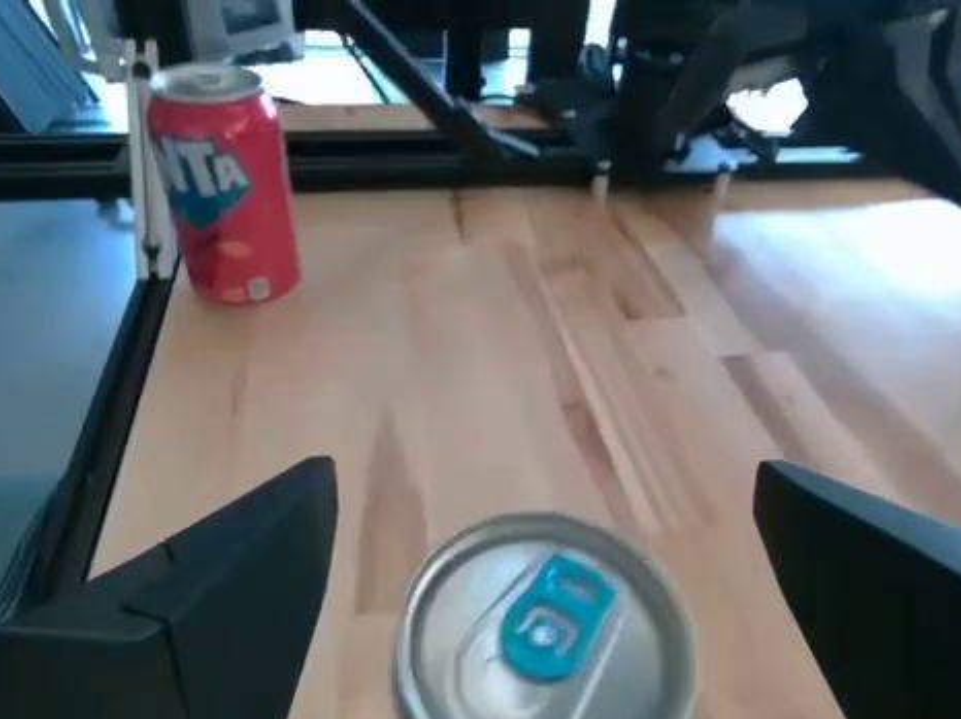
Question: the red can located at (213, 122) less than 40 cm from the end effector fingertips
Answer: yes

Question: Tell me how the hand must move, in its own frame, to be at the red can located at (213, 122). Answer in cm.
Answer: left: 15.3; up: 5.6; forward: 25.3

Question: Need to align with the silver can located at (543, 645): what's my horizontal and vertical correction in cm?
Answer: left: 0.3; down: 2.9

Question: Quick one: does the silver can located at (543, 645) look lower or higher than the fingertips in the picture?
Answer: lower

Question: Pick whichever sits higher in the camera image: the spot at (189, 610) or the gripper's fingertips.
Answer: the gripper's fingertips

